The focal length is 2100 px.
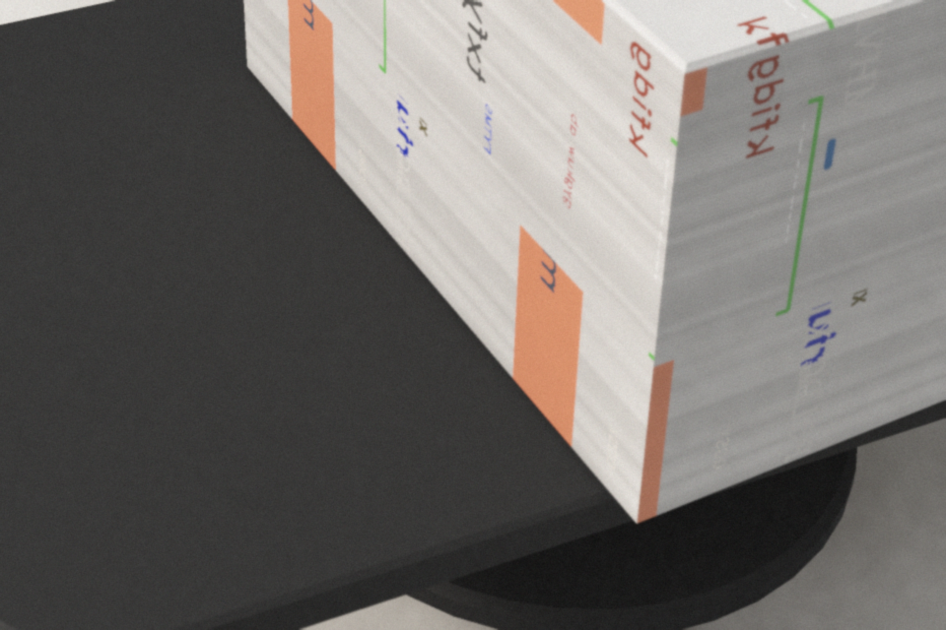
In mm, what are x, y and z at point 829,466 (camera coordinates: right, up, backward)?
(68, -29, -399)

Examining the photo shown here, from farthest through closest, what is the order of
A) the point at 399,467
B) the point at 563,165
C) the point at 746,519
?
the point at 746,519 > the point at 399,467 > the point at 563,165

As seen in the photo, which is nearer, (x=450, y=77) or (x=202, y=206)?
(x=450, y=77)

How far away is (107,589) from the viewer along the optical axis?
28.6 cm

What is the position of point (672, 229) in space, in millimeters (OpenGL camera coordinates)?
(25, 11, -264)

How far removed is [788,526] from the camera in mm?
386

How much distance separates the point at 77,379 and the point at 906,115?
13.0 centimetres

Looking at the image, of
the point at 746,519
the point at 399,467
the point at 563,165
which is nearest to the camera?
the point at 563,165

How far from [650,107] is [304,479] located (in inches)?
3.21

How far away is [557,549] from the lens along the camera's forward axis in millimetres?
380

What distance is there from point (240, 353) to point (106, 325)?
0.02 m

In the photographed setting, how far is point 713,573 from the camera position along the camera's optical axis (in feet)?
1.24

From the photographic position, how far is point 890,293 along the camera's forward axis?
29.6 cm

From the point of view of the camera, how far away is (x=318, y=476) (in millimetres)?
304

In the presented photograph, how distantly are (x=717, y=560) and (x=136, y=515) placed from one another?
12.4 centimetres

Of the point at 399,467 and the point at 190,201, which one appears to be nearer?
the point at 399,467

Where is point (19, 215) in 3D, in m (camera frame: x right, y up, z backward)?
(-0.076, 0.017, -0.350)

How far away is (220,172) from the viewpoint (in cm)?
36.0

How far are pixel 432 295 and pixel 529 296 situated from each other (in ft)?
0.11

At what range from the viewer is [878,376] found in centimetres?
30.6

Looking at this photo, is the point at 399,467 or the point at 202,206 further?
the point at 202,206

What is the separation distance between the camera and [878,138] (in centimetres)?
27.4

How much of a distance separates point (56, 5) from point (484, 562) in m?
0.28
